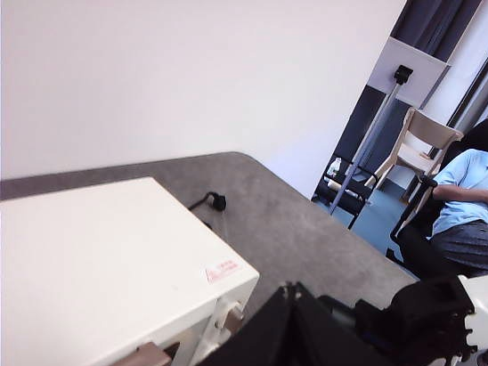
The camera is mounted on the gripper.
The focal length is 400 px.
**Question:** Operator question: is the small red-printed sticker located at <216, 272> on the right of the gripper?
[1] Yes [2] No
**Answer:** 2

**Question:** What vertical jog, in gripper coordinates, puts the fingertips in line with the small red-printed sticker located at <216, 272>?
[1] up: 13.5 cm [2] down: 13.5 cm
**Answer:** 2

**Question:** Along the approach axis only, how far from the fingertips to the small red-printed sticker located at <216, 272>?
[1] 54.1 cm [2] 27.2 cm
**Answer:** 2

